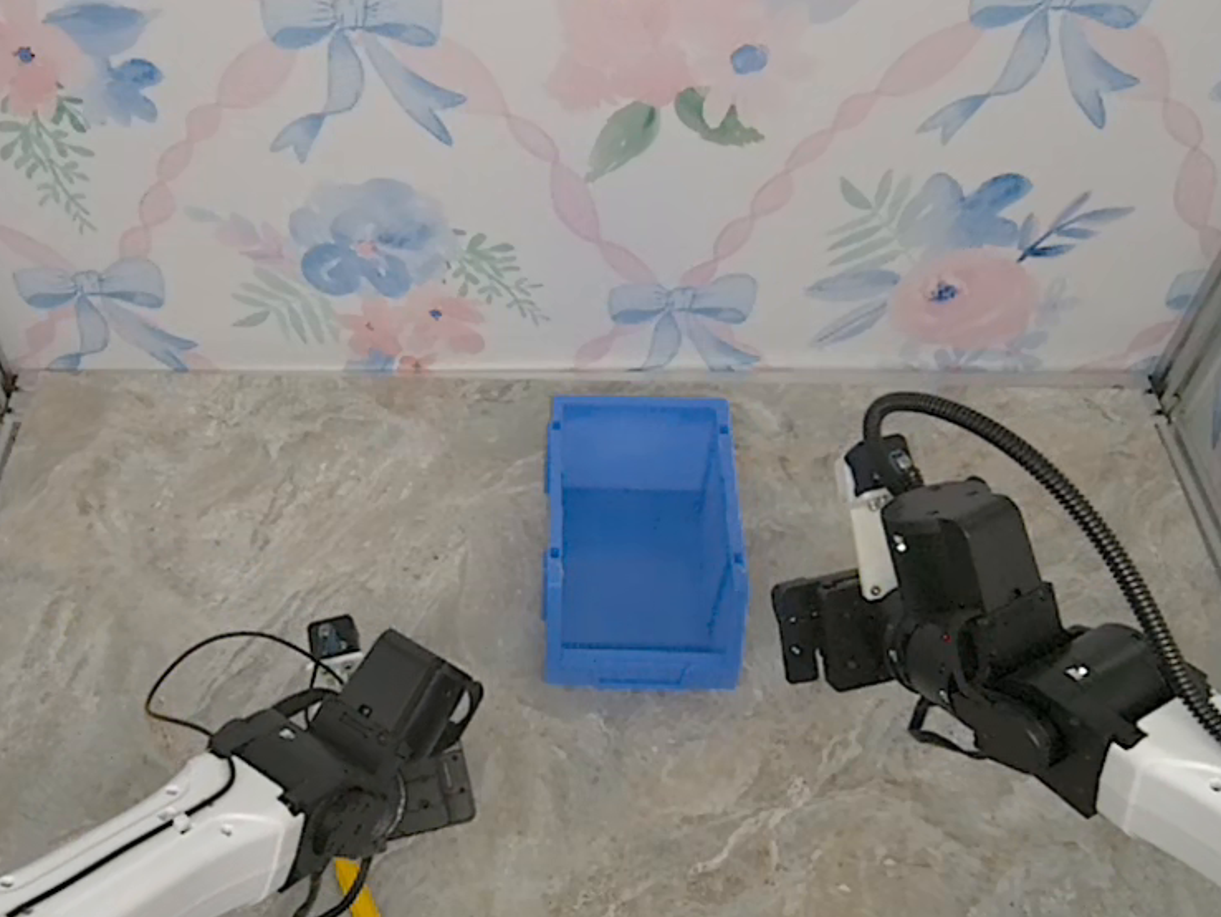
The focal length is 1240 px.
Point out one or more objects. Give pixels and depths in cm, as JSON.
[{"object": "blue plastic bin", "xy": [621, 474], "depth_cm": 111.2}]
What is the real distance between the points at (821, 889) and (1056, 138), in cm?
65.5
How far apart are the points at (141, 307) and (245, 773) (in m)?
0.719
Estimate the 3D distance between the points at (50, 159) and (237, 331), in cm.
23.5
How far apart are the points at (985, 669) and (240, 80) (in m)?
0.746
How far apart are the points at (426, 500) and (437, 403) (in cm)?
12.1
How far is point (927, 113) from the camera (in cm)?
103.8
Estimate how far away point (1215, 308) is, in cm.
116.2
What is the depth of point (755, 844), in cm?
92.6
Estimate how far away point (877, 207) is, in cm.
111.8
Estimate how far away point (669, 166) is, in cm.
107.2
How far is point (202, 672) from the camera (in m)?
1.021
